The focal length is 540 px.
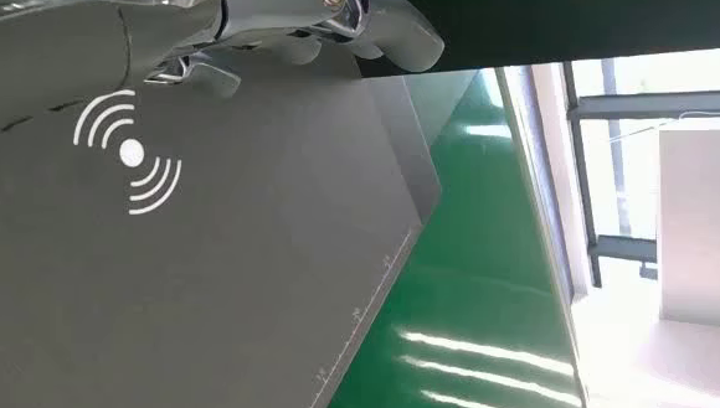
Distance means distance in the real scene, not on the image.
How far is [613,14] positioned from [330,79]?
0.154 meters

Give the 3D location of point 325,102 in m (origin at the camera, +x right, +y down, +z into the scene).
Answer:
(-0.022, -0.063, 0.328)

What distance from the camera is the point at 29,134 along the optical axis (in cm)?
17.8

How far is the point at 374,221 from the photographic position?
0.386 m

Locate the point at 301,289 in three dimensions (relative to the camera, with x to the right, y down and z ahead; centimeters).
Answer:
(-3.7, 5.2, 32.5)

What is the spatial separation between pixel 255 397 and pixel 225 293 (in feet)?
0.220

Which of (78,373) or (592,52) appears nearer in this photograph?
(78,373)

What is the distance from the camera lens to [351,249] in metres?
0.368

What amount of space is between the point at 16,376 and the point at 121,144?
0.312ft

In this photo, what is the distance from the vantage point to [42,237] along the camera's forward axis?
0.184m

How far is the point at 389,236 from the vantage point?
40.5cm

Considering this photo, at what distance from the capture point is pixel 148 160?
224mm

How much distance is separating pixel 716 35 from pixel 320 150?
20.0 cm

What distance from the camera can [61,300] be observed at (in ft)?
0.629

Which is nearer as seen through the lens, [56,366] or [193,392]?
[56,366]

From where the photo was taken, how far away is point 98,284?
0.206m

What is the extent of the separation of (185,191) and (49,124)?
7.2 cm

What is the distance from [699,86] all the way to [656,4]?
9.216 ft

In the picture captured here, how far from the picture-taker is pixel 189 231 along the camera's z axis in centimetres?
24.6

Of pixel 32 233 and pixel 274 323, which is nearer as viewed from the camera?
pixel 32 233

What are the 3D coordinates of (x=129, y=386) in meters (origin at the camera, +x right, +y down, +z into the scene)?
(-0.098, 0.078, 0.220)
